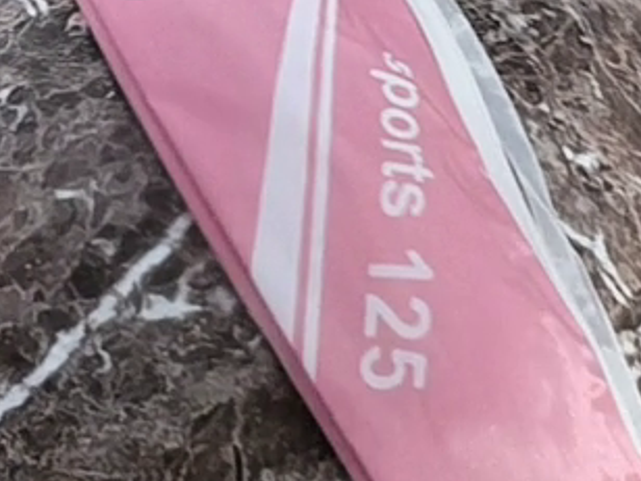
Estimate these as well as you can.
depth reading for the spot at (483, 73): 30.5 centimeters
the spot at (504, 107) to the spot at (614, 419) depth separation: 8.5 centimeters
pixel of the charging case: Not found
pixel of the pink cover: (371, 209)
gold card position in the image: No gold card in view
